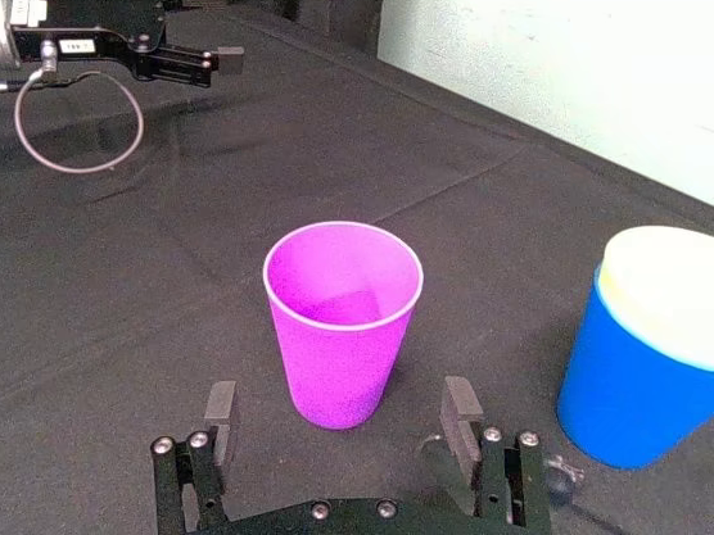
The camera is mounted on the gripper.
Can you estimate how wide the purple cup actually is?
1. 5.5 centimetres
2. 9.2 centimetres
1
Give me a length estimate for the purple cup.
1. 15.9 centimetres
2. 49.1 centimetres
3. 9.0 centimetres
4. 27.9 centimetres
3
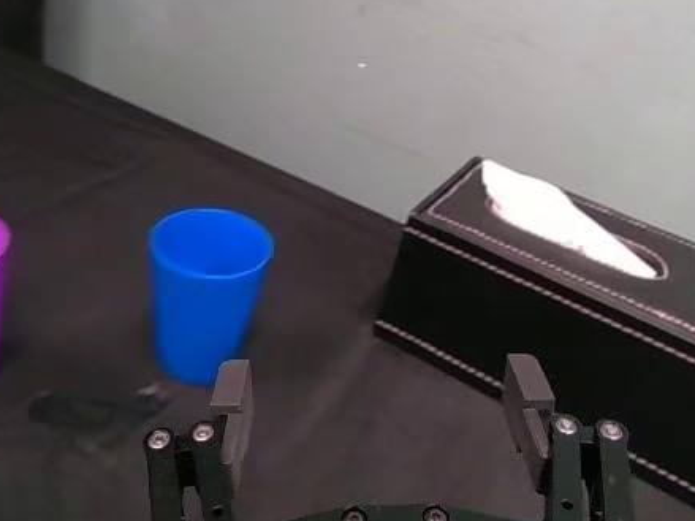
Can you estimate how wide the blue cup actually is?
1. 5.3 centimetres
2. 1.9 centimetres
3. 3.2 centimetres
1
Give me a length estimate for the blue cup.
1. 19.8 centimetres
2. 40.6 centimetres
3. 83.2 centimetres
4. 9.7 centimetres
4
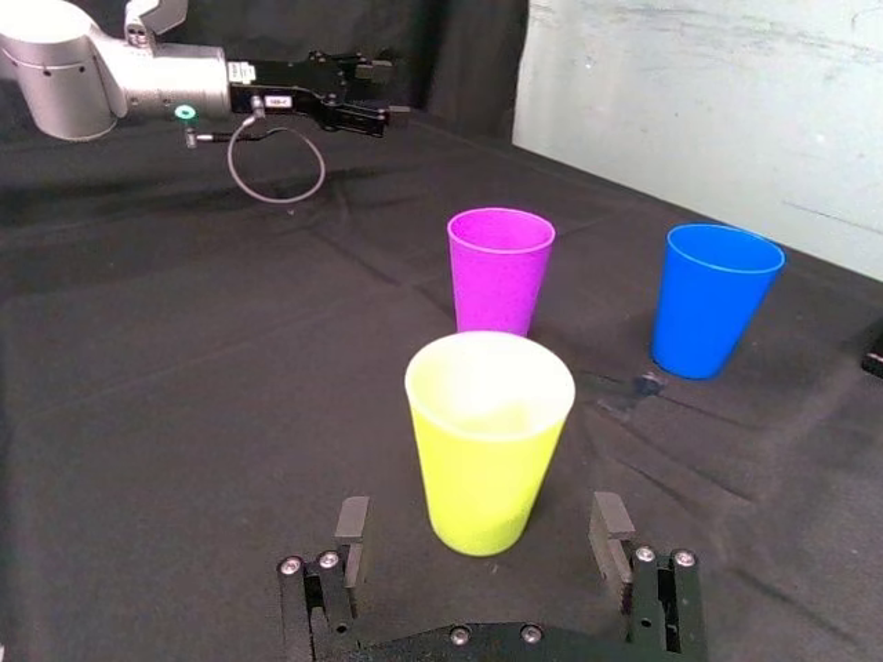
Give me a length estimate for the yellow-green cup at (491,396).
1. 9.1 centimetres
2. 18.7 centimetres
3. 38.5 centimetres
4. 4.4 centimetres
1
